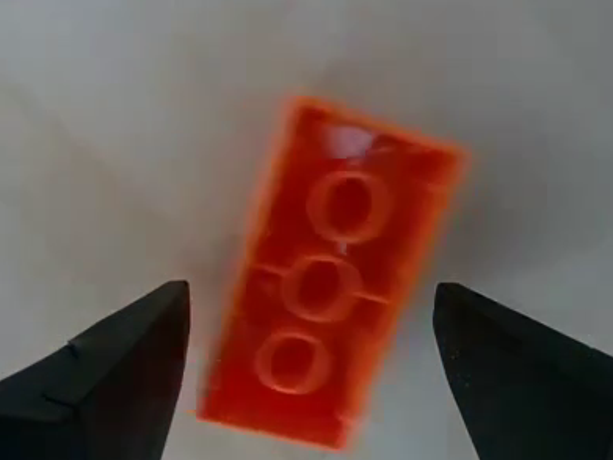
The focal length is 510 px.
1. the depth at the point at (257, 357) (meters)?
about 0.104 m
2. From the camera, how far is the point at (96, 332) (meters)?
about 0.077 m
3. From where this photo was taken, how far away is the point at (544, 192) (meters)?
about 0.133 m
